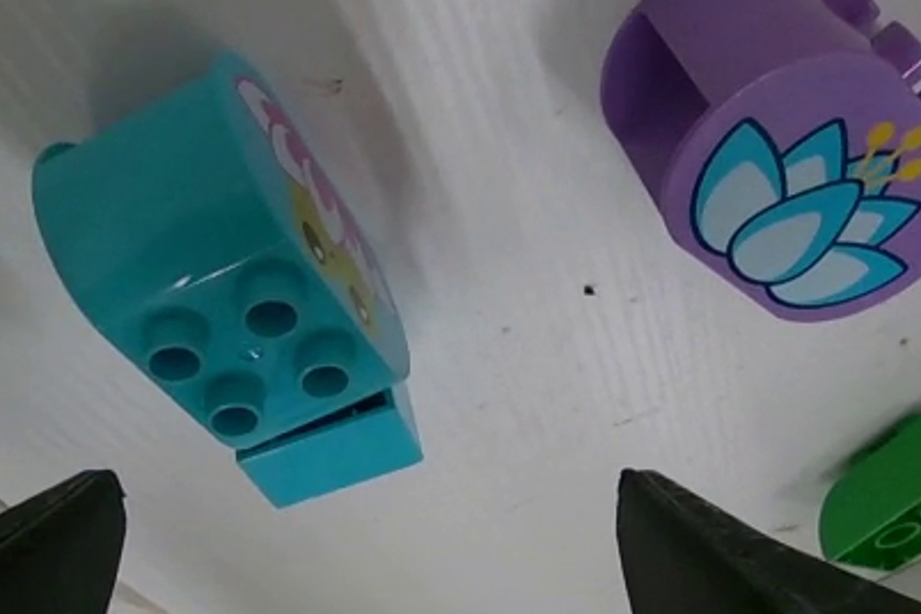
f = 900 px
If the photo is rotated 90 degrees clockwise, which ends up farther right: the green brick located at (908,493) or the round purple brick located at (793,138)?
the round purple brick
If the robot's leftward approach in the camera view was meant to end in line with the green brick located at (908,493), which error did it make, overshot or stopped short?
overshot
